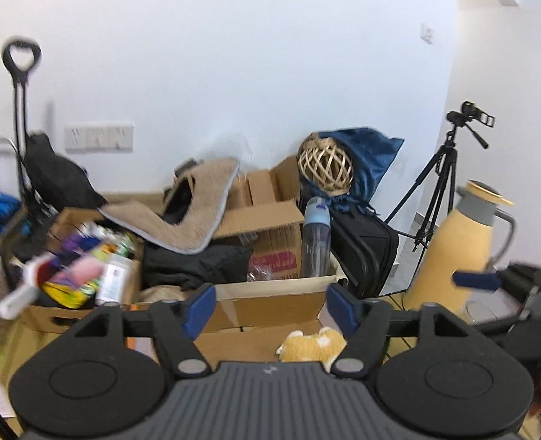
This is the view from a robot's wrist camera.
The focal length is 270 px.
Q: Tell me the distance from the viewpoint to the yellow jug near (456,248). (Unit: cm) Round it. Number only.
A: 41
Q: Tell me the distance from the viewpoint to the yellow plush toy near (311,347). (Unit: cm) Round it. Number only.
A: 35
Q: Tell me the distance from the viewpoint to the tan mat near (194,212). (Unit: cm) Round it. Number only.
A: 57
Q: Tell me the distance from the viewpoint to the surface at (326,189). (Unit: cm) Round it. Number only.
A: 88
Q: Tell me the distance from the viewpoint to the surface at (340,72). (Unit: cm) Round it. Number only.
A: 87
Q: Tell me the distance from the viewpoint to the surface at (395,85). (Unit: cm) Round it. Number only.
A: 96
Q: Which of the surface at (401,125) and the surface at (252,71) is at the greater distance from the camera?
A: surface at (401,125)
